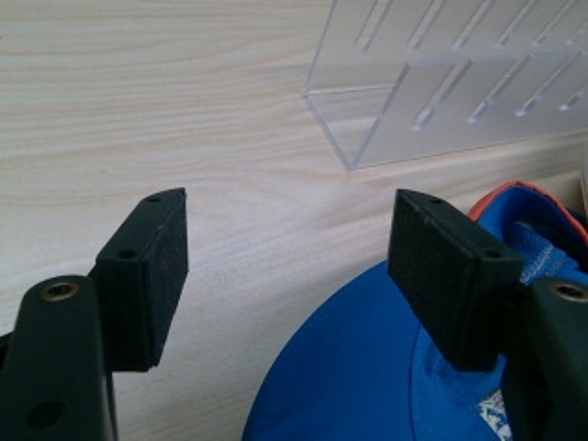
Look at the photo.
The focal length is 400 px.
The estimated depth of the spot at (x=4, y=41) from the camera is 21.4 centimeters.
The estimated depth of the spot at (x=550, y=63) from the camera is 20.9 centimeters.
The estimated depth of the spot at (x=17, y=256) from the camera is 14.8 centimeters.
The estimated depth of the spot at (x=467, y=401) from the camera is 14.8 centimeters.
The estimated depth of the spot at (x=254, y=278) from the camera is 17.0 centimeters.
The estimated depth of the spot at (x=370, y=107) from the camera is 26.0 centimeters.
